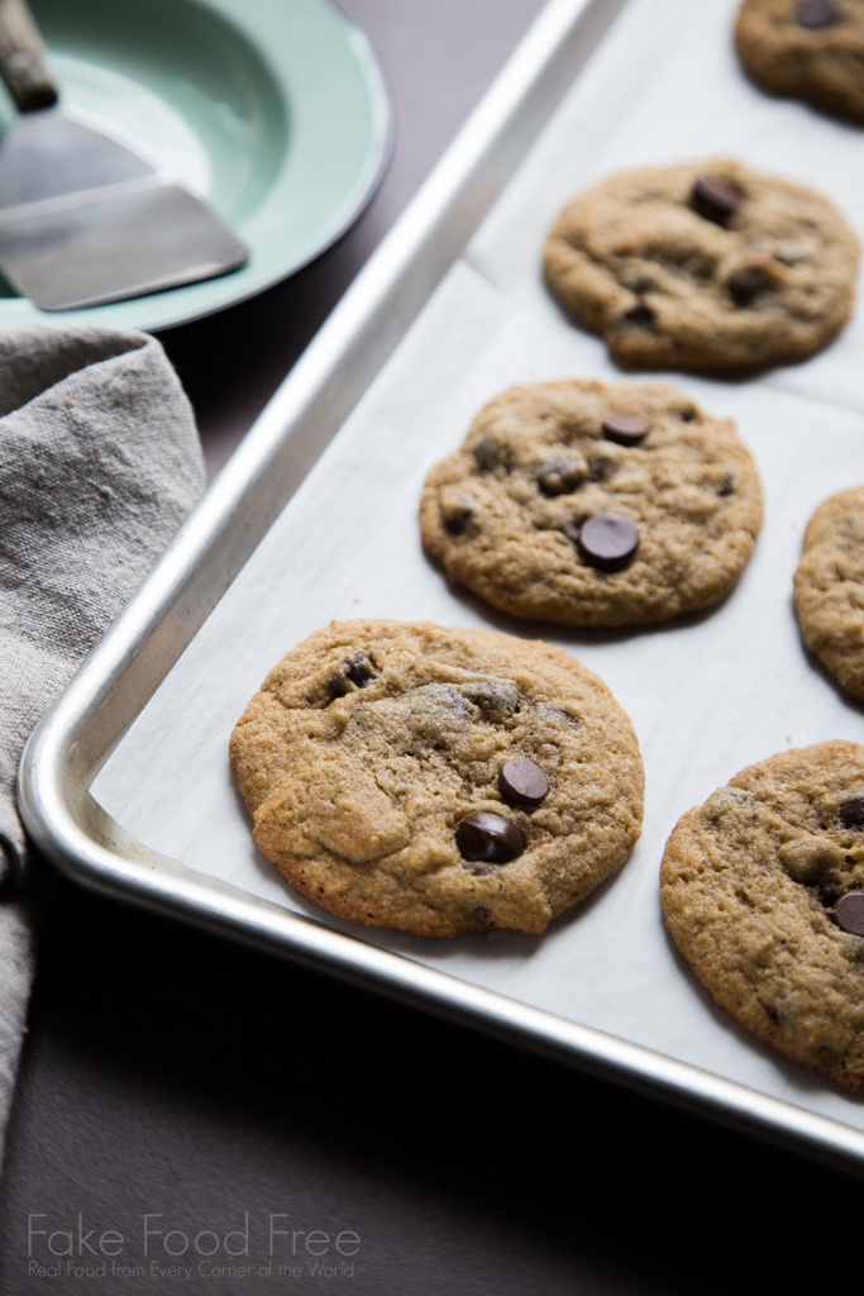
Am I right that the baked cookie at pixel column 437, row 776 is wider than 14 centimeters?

no

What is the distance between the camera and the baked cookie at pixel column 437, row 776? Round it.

About 31 centimeters from the camera.

